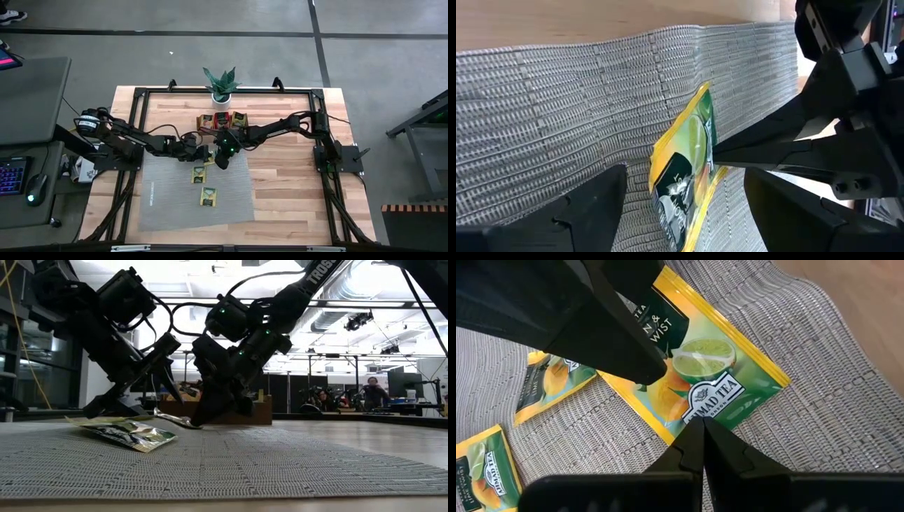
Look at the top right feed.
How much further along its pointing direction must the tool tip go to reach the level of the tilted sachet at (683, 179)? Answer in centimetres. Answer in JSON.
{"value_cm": 1.0}
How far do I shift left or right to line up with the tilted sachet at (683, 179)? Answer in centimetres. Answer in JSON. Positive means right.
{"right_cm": -0.2}
